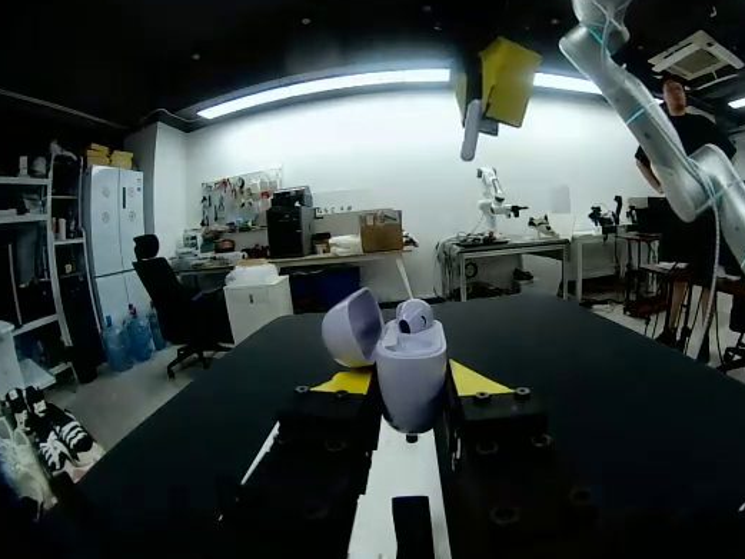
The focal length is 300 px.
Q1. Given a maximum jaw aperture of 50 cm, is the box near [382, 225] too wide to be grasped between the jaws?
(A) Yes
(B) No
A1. B

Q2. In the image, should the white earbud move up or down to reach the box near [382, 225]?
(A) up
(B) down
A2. A

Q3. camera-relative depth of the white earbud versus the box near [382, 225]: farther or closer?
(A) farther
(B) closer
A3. B

